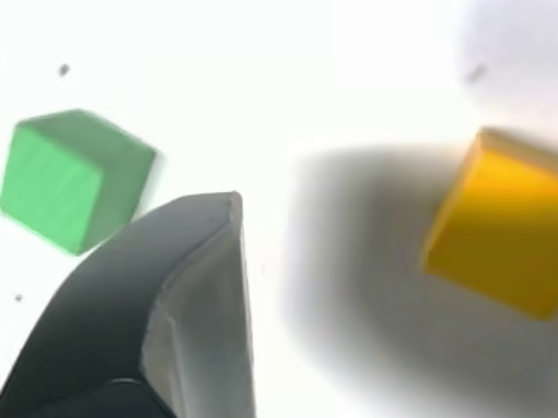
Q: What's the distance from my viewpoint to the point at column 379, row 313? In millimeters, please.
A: ~228 mm
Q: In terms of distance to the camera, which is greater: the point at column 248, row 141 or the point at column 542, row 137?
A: the point at column 248, row 141
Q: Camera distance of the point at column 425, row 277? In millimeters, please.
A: ~218 mm
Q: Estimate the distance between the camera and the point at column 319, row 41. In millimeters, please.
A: ~206 mm
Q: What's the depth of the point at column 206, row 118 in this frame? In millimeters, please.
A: ~226 mm
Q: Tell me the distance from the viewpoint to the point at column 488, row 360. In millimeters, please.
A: ~220 mm
